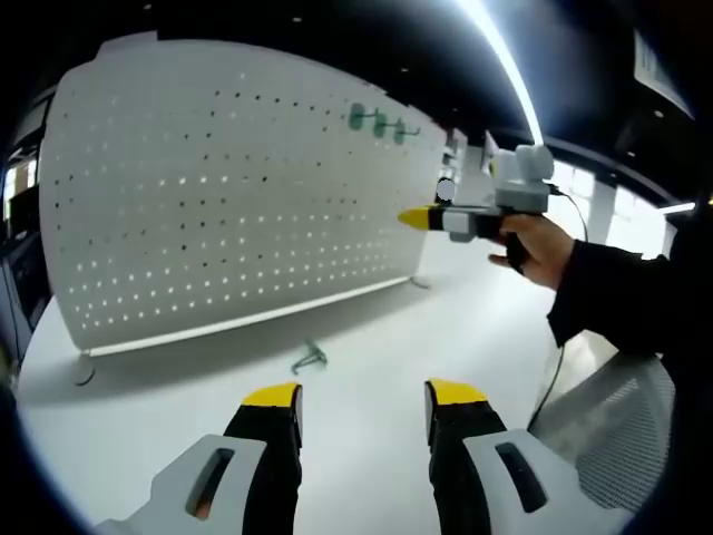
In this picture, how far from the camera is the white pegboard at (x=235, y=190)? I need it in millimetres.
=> It's roughly 239 millimetres from the lens.
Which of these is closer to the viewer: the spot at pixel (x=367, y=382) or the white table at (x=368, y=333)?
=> Looks like the spot at pixel (x=367, y=382).
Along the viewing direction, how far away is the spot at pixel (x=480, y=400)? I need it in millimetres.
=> Depth: 81 millimetres.
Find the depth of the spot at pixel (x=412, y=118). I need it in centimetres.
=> Maybe 37 centimetres.
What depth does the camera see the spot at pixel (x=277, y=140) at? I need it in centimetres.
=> Estimated at 25 centimetres.
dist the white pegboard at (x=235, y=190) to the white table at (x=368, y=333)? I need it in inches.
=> Around 11 inches.
